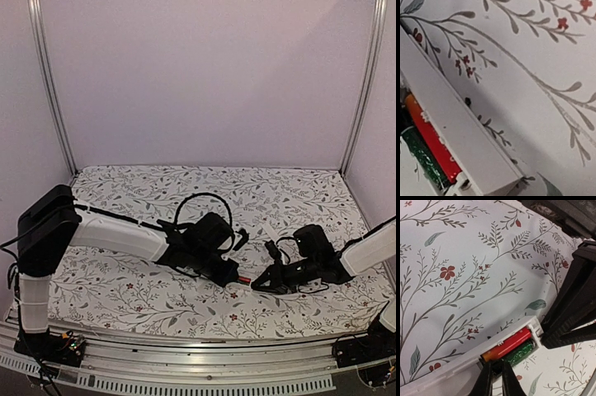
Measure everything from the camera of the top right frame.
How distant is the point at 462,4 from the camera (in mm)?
106

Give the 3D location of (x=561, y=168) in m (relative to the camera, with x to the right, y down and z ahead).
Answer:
(0.021, 0.023, 0.081)

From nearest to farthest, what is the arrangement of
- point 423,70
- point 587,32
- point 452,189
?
1. point 587,32
2. point 452,189
3. point 423,70

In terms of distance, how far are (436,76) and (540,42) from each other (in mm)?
56

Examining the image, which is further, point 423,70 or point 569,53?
point 423,70

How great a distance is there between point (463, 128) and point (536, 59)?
3.9 centimetres

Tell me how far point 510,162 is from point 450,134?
2.5cm

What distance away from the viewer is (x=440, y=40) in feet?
0.40

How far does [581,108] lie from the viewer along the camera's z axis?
7.4cm

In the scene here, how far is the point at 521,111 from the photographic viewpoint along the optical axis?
90 millimetres

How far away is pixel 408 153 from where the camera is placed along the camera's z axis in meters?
0.16

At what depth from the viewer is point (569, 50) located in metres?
0.07

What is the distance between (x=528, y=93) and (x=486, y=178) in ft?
0.11

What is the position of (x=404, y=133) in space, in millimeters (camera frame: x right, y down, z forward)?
(-42, 16, 109)

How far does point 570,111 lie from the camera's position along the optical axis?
3.01 inches

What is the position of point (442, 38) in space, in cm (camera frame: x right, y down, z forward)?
(-2.7, -2.9, 11.9)

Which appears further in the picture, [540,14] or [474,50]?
[474,50]

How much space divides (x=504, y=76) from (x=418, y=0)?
3.02 inches

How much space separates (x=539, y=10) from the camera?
8.0cm

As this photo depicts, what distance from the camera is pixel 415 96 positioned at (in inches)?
4.03

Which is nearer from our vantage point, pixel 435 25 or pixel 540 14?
pixel 540 14

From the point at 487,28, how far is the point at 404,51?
0.05 meters

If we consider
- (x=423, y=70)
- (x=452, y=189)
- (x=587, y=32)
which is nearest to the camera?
(x=587, y=32)
